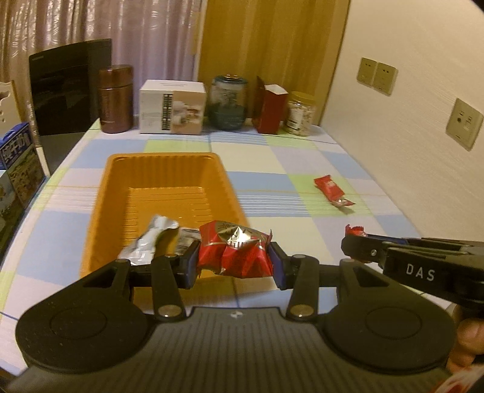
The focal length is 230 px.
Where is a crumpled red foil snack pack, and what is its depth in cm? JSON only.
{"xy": [234, 252], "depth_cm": 12.9}
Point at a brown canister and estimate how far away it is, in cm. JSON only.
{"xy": [116, 100], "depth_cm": 53.5}
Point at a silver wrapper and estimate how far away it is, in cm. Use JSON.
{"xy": [148, 241], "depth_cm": 28.6}
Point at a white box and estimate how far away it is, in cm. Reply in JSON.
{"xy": [172, 107], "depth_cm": 57.0}
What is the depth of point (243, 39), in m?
0.615
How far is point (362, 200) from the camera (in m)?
0.492
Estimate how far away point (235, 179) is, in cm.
48.8
